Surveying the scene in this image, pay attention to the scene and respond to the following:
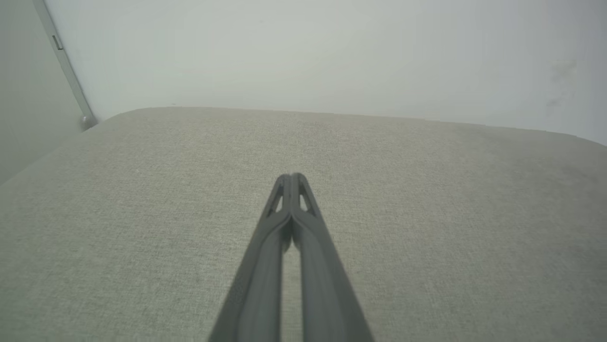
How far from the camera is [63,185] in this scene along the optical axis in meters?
0.266

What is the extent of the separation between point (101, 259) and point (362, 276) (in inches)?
8.96

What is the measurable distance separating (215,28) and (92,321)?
621 mm

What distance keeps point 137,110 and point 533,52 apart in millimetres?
983

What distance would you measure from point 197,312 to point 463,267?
231mm

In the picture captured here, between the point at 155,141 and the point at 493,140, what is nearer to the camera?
the point at 155,141

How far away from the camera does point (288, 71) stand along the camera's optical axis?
0.623m

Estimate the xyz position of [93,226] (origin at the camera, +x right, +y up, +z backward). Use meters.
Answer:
(-0.208, -0.062, -0.218)

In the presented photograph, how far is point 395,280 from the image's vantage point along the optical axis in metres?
0.196

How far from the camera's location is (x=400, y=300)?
0.605 ft

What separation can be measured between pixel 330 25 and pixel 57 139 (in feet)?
2.666

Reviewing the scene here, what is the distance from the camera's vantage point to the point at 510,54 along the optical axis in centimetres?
57.9

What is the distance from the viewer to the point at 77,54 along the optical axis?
2.034 feet

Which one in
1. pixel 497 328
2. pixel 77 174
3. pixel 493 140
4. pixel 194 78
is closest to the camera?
pixel 497 328

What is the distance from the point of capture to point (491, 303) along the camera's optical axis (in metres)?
0.186

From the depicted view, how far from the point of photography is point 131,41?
0.595 metres

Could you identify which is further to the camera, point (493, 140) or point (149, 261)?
point (493, 140)

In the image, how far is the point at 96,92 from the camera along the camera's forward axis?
0.683 m

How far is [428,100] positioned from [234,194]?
624 millimetres

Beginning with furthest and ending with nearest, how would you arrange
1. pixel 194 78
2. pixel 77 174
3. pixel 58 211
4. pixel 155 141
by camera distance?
1. pixel 194 78
2. pixel 155 141
3. pixel 77 174
4. pixel 58 211

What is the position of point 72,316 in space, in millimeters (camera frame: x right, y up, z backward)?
(-172, -113, -158)

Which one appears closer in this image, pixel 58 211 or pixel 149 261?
pixel 149 261

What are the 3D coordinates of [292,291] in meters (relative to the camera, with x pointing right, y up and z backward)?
(-0.009, -0.102, -0.183)
